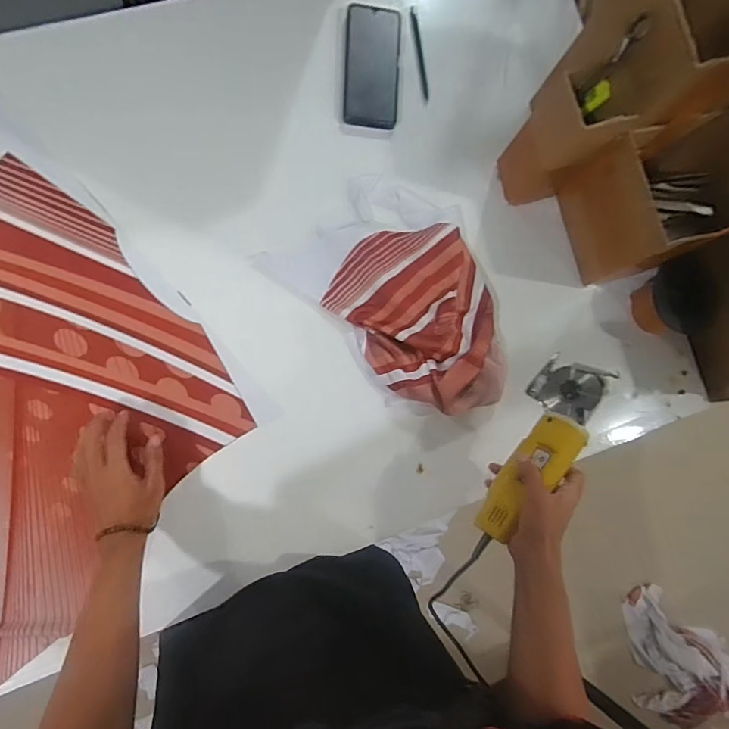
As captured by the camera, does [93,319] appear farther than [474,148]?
No

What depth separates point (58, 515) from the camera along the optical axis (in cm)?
55.5

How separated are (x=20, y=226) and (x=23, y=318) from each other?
12.0cm

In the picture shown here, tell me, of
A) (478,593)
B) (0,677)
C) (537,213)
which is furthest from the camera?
(478,593)

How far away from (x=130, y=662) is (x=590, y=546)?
58.02 inches

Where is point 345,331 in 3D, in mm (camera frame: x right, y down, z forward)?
(-28, -42, 666)

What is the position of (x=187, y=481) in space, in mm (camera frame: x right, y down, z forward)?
(-236, 158, 593)

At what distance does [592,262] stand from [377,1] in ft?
1.62

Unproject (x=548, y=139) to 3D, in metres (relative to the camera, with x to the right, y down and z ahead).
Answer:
(0.232, -0.279, 0.649)

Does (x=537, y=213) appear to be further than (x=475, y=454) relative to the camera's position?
Yes

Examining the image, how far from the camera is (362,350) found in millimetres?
663

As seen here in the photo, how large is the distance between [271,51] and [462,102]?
0.29 meters

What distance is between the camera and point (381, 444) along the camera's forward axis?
66.0 centimetres

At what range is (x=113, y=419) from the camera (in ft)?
1.81

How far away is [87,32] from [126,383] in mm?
459

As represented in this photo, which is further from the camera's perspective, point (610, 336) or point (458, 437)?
point (610, 336)

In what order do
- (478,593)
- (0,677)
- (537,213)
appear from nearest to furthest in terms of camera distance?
(0,677), (537,213), (478,593)

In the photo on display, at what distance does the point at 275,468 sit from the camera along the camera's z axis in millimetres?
621

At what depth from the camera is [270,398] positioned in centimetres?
63.3

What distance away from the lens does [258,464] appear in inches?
24.29

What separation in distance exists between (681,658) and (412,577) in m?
0.96

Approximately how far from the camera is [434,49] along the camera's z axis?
772mm

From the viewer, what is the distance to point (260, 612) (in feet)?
1.48
